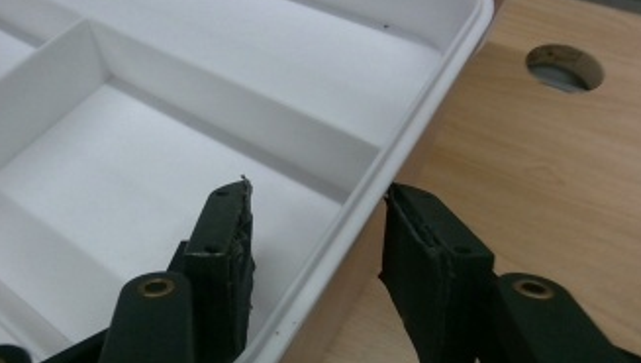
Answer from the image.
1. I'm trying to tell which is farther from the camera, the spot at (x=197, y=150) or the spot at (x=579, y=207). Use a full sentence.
Of the spot at (x=197, y=150) and the spot at (x=579, y=207), the more remote from the camera is the spot at (x=579, y=207).
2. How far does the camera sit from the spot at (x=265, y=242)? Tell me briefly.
The spot at (x=265, y=242) sits 106 millimetres from the camera.
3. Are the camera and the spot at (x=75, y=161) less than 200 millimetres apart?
Yes
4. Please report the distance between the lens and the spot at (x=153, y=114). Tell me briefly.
The spot at (x=153, y=114) sits 138 millimetres from the camera.
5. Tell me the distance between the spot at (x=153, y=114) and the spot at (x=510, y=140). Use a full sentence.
The vector from the spot at (x=153, y=114) to the spot at (x=510, y=140) has a length of 216 millimetres.
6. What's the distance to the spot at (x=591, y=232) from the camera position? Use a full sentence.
In this image, the depth of the spot at (x=591, y=232) is roughly 235 millimetres.
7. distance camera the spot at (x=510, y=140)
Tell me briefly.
The camera depth at the spot at (x=510, y=140) is 271 millimetres.
